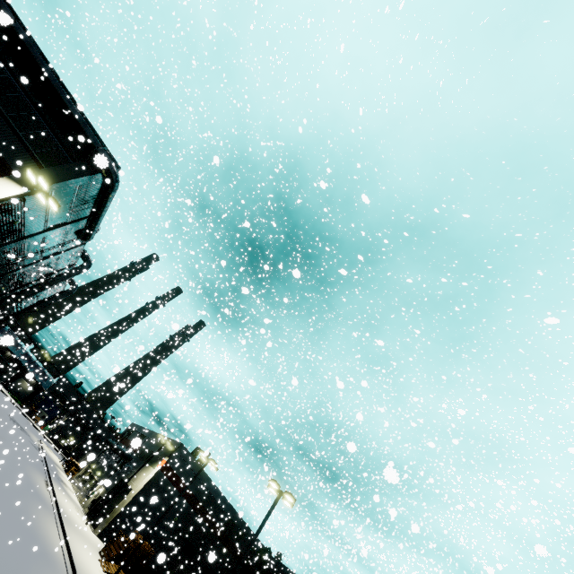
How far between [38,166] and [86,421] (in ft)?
283

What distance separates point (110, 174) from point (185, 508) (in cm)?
3805

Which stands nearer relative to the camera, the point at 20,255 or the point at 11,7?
the point at 11,7

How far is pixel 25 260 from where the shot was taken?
2677cm

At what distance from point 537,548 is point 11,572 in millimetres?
18166

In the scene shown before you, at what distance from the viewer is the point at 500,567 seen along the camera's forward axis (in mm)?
5312

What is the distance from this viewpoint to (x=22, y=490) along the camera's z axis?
21125mm

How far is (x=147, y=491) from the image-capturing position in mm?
32719

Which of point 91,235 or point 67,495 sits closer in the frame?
point 91,235

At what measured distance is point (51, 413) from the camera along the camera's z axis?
74750 millimetres

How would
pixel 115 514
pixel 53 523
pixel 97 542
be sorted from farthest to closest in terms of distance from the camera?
pixel 115 514
pixel 97 542
pixel 53 523

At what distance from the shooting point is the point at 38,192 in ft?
52.5

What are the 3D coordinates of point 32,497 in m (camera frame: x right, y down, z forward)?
(-19.38, 16.03, 21.88)

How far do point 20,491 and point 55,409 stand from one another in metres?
71.3

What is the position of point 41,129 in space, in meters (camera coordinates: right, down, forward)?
(-15.16, -9.73, 17.73)

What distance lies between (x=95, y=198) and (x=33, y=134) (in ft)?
16.0

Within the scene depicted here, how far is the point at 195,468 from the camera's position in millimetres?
36625

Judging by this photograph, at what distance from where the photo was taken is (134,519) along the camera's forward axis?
3152 cm

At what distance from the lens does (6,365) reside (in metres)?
34.8

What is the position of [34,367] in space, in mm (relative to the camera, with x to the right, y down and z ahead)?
(-68616, 21816, 78000)

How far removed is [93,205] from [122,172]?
20076mm

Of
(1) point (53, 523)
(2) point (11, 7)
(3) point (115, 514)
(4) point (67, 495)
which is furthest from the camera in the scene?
(4) point (67, 495)
